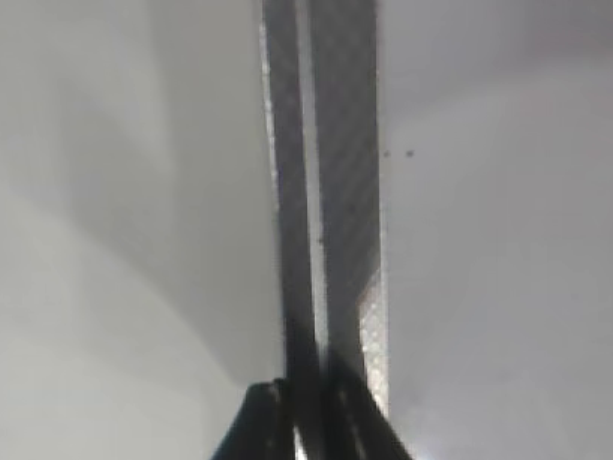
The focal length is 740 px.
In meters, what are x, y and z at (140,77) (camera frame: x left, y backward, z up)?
(0.025, -0.110, 0.023)

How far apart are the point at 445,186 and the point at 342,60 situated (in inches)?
1.00

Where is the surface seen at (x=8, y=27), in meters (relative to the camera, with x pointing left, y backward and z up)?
(0.043, -0.107, 0.029)

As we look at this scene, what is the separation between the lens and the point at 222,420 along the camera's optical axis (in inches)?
5.13

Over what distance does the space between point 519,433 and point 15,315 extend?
8.9 cm

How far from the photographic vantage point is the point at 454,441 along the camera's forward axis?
0.131 metres

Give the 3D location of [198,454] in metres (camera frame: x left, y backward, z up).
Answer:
(0.020, -0.133, -0.041)

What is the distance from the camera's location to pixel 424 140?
113 millimetres

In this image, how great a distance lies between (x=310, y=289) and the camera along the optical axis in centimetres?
12.1

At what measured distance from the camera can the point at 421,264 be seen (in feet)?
0.392

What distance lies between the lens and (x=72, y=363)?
126 mm

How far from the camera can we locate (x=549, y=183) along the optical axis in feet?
0.379

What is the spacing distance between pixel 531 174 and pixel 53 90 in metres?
0.074

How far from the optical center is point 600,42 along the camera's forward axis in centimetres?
10.9

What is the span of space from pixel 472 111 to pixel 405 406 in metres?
0.052

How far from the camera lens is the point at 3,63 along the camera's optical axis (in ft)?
0.357

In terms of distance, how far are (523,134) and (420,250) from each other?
0.024m

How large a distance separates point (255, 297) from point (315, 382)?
19 millimetres
